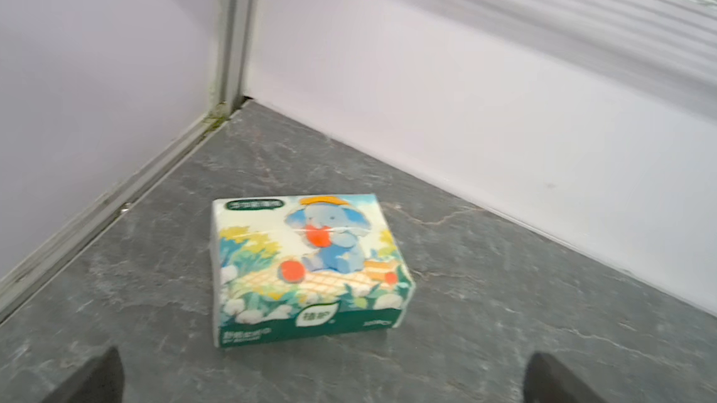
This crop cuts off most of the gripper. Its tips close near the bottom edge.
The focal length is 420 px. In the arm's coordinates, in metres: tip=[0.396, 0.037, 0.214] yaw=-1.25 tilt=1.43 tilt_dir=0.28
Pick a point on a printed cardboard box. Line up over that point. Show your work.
Printed cardboard box: at (307, 273)
Spot straight below the gripper: below the picture
Error right in the picture: about 0.035 m
Error up in the picture: about 0.143 m
Picture right, in the arm's axes = (cos(yaw), sin(yaw)) = (cos(-1.25), sin(-1.25)) = (0.315, -0.949)
Picture up, in the arm's axes = (-sin(yaw), cos(yaw)) = (0.949, 0.315)
Move = error right * picture right + error up * picture up = 0.035 * (0.315, -0.949) + 0.143 * (0.949, 0.315) = (0.147, 0.012) m
New position = tip + move = (0.396, 0.037) + (0.147, 0.012) = (0.543, 0.049) m
Length of the move = sqrt(0.147^2 + 0.012^2) = 0.147 m
Lined up before moving (within 0.02 m)? 0.147 >= 0.02, so no
